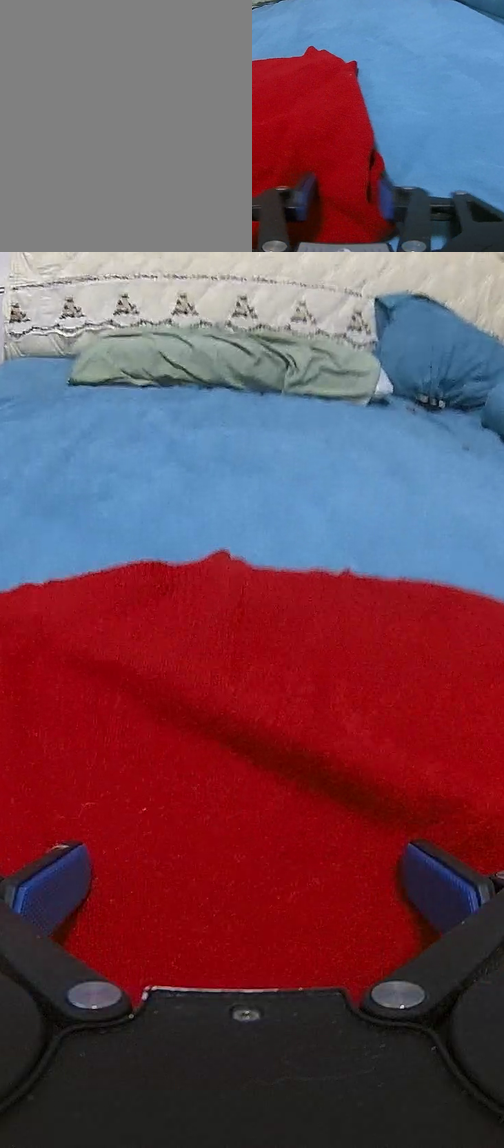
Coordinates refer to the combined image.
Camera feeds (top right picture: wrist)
nearer to lens (the surface at x=396, y=117 / the surface at x=444, y=58) ... the surface at x=396, y=117
depth difference (the surface at x=305, y=151 farther than the surface at x=356, y=206) ... 3 centimetres
farther item, the surface at x=281, y=14 vs the surface at x=396, y=63 ... the surface at x=281, y=14
the surface at x=394, y=0 camera depth ... 54 centimetres
